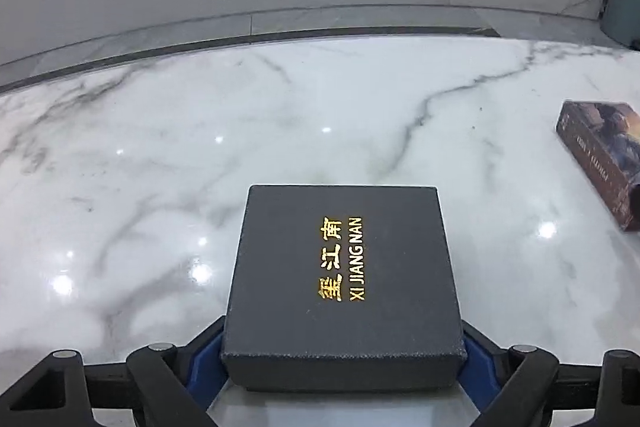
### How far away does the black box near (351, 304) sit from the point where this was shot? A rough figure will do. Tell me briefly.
The black box near (351, 304) lies at roughly 13 cm from the camera.

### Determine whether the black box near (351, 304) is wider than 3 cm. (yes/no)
yes

